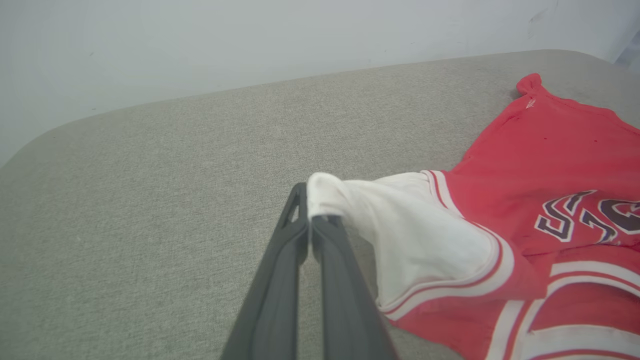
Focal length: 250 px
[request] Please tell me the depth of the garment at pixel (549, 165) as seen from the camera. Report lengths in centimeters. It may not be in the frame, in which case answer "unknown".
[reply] 23.5
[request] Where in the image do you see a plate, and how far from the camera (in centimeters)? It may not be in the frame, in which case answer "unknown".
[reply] unknown
